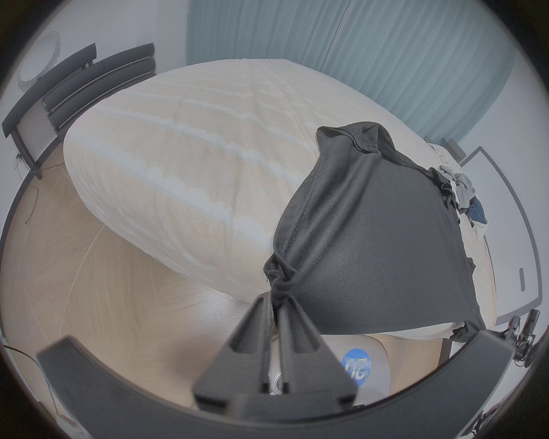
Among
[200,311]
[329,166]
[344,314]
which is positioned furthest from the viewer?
[200,311]

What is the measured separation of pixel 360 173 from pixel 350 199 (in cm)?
5.7

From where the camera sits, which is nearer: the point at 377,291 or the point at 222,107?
the point at 377,291

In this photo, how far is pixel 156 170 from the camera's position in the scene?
4.74 inches

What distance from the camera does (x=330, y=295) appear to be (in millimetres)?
109

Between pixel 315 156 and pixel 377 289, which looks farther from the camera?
pixel 315 156

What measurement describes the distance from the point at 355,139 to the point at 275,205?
201 mm

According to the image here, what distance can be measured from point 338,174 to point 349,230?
0.070 metres

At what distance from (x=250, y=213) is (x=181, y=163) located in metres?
0.088

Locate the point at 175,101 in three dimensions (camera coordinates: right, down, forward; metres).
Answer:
(-0.170, -0.205, 0.185)

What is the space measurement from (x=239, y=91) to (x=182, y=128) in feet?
0.578

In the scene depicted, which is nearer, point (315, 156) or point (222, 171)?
point (222, 171)

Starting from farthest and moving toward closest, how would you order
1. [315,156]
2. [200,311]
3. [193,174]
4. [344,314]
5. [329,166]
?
[200,311], [315,156], [329,166], [193,174], [344,314]

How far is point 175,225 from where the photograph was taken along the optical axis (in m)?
0.119

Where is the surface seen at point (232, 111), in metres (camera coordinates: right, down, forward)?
(-0.064, -0.167, 0.195)

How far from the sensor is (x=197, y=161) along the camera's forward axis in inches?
5.34

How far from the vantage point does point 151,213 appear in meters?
0.117

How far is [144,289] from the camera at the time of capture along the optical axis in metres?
0.373

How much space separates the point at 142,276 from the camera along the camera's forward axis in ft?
1.282

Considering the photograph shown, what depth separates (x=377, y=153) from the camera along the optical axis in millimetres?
230

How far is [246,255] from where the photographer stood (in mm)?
122

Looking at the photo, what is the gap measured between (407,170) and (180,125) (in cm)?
44.1

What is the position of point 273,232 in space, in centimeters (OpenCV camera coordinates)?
(0.0, 1.1, 12.6)
